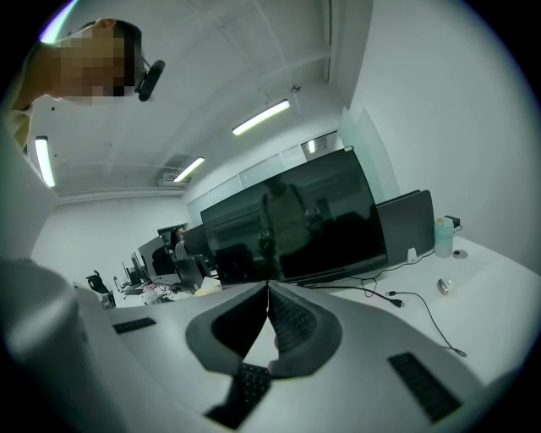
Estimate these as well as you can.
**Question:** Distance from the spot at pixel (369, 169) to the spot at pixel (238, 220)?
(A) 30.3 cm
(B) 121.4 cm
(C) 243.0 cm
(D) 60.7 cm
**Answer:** C

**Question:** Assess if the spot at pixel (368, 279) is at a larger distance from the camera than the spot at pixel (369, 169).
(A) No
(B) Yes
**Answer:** A

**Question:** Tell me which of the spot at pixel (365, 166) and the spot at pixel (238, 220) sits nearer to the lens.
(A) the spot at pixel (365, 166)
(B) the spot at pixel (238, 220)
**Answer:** B

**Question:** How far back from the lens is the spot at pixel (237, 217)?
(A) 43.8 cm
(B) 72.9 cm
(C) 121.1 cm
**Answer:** A

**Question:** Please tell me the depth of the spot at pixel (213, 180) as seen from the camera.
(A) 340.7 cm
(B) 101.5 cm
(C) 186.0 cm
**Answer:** A

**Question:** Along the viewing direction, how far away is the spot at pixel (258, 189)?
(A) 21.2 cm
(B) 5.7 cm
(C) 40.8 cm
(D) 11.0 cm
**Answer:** C

